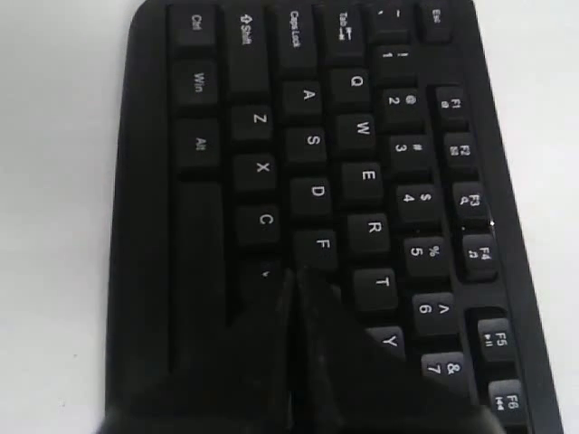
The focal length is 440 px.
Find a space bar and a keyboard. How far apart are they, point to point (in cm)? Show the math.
Space bar: at (197, 316), depth ≈ 14.3 cm
Keyboard: at (317, 135), depth ≈ 16.1 cm
Difference across the image ≈ 7.3 cm
Depth difference = 16.1 − 14.3 = 1.8 cm
Distance = √(difference across the image² + depth difference²) = √(7.3² + 1.8²) = 7.5 cm
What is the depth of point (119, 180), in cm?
15.8
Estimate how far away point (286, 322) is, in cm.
8.7
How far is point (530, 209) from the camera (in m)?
0.181
